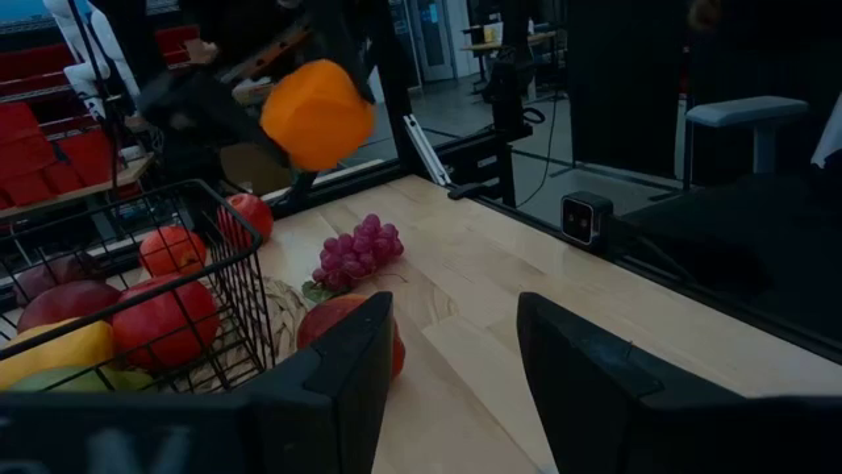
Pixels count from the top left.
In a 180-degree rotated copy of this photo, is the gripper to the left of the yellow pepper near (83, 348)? yes
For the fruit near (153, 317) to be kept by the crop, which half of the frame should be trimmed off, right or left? right
